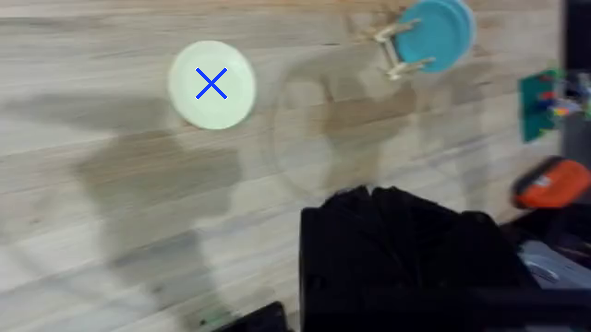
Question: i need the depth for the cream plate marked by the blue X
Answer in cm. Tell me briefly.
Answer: I'd say 44.6 cm.

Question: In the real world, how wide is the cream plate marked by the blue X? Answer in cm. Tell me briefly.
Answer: Somewhere near 11.7 cm.

